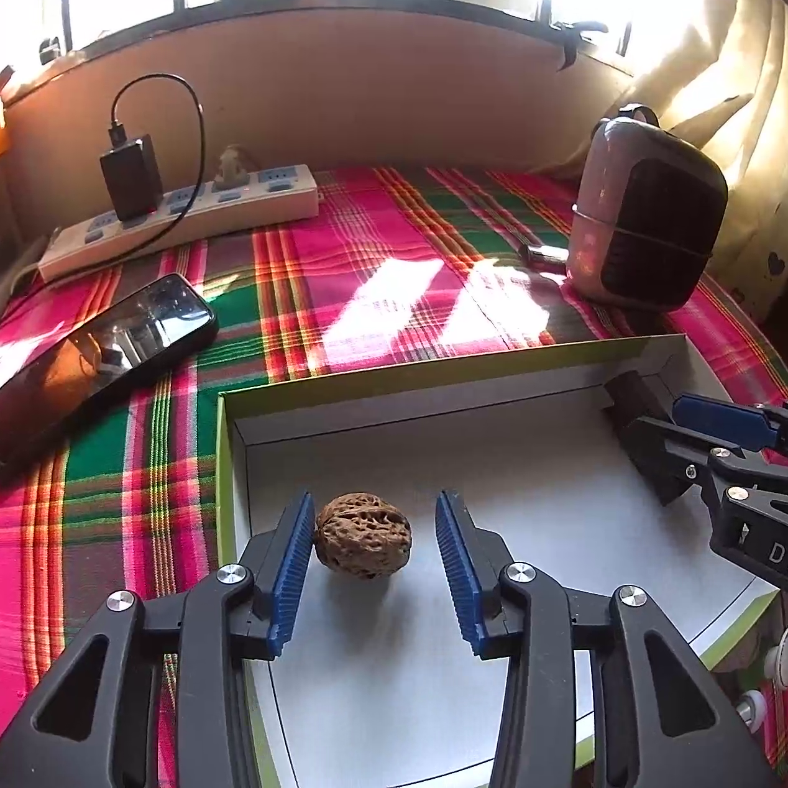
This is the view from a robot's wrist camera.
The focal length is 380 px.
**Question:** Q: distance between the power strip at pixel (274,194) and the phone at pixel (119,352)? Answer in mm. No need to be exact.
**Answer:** 168 millimeters

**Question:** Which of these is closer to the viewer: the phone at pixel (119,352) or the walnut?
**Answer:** the walnut

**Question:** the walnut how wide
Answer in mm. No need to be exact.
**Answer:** 30 millimeters

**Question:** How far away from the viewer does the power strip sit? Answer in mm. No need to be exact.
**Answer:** 256 millimeters

